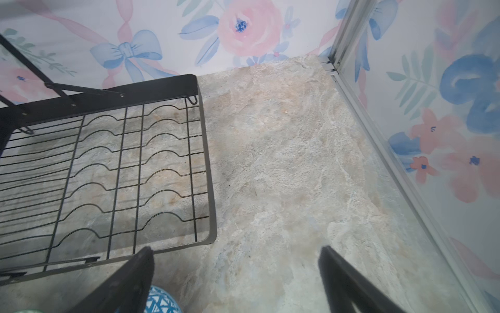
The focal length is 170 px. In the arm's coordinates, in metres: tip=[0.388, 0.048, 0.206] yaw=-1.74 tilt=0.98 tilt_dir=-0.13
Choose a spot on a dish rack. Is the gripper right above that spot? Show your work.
Dish rack: at (106, 188)
Going straight down, the gripper lands at: (241, 260)
Offset right in the image ≈ -0.242 m
Offset up in the image ≈ 0.109 m
Image right, in the arm's axes = (cos(yaw), sin(yaw)) = (cos(-1.74), sin(-1.74)) = (-0.168, -0.986)
Image up, in the arm's axes = (-sin(yaw), cos(yaw)) = (0.986, -0.168)
Move = offset right * image right + offset up * image up = -0.242 * (-0.168, -0.986) + 0.109 * (0.986, -0.168) = (0.148, 0.220) m
Target = tip + move = (0.388, 0.048) + (0.148, 0.220) = (0.536, 0.268) m
Distance to move = sqrt(0.148^2 + 0.220^2) = 0.265 m
Lined up (within 0.02 m)? 0.265 >= 0.02, so no
